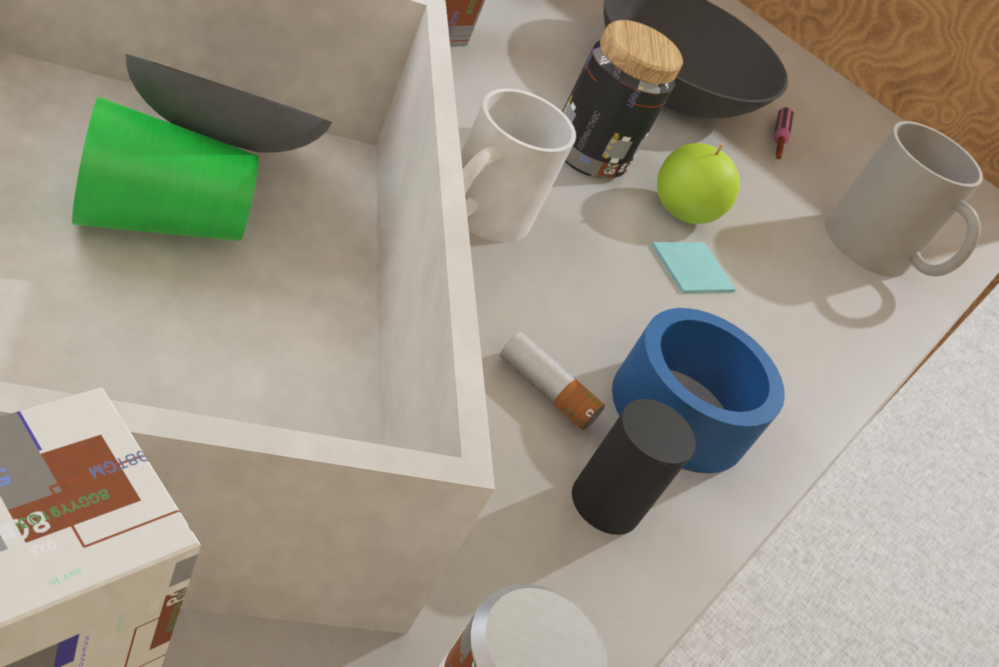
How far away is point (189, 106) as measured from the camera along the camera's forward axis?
605 millimetres

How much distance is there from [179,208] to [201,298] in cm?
5.3

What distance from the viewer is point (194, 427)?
414 millimetres

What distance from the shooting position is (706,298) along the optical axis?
812 mm

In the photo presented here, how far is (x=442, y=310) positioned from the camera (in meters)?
0.53

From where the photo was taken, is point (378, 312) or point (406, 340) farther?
point (378, 312)

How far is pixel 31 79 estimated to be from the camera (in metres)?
0.70

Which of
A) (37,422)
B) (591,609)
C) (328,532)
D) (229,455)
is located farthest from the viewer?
(591,609)

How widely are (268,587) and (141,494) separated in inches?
8.71

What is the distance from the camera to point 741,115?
1.04 metres

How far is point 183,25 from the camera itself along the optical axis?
70.7cm

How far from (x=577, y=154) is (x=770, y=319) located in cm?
19.6

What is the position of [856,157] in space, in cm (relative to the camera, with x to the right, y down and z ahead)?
(35.2, -17.4, 107.3)

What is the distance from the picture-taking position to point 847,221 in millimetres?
925

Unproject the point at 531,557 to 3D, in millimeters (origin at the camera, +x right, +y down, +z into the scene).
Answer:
(17, 120, 585)

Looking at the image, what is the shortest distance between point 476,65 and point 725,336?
1.166 feet

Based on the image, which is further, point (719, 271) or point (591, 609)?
point (719, 271)
